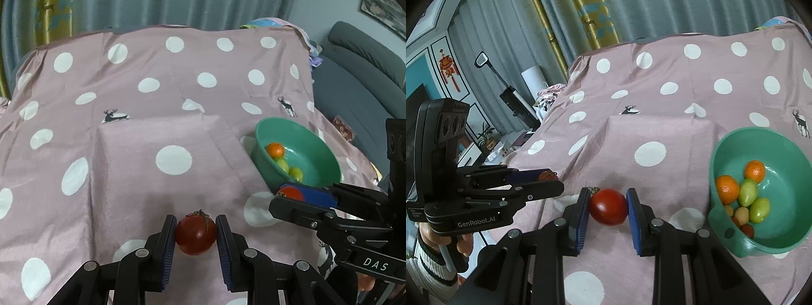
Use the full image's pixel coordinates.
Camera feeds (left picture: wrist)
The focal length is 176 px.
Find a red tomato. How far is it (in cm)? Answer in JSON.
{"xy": [195, 238], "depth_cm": 10.2}
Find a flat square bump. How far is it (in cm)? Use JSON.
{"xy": [164, 147], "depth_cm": 33.7}
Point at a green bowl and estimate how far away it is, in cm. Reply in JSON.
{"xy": [327, 150], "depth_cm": 31.8}
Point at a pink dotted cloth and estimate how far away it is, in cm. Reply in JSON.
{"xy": [129, 73], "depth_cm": 47.2}
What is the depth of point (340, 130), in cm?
54.7
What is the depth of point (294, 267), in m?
0.06
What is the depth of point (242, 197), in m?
0.28
